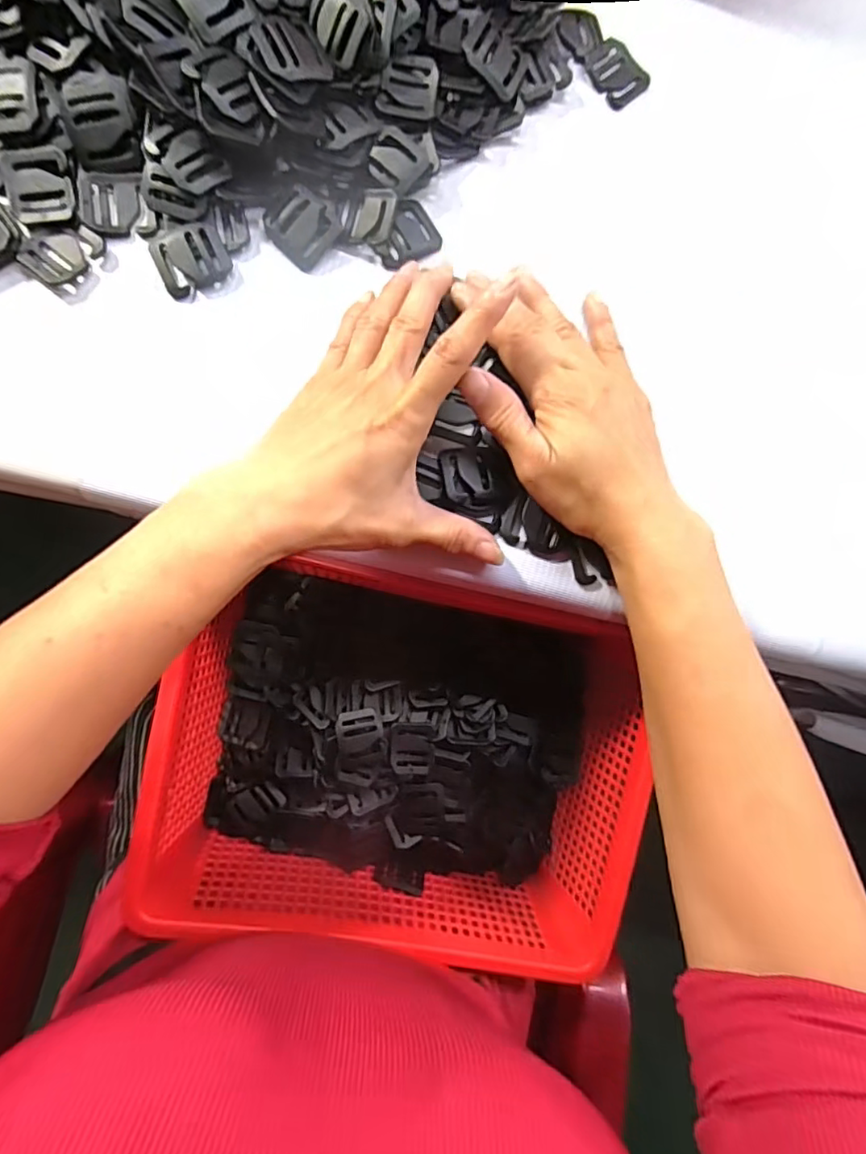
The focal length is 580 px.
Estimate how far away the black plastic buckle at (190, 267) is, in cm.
29.1
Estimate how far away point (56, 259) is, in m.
0.279
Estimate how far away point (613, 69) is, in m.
0.332
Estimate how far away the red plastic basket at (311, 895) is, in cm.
38.3
